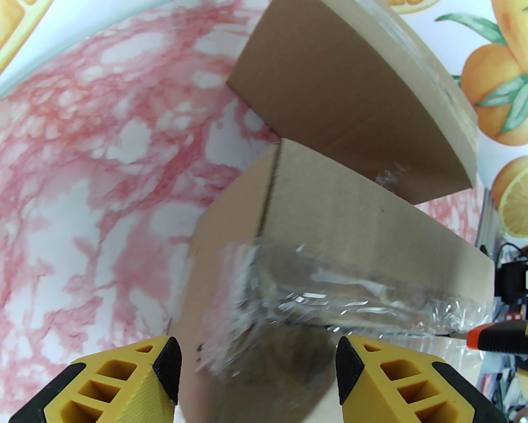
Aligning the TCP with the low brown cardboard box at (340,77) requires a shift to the right.
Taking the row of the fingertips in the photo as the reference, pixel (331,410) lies below it.
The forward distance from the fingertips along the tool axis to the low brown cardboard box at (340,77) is 16.1 centimetres.
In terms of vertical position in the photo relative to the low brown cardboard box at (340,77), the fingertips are further down.
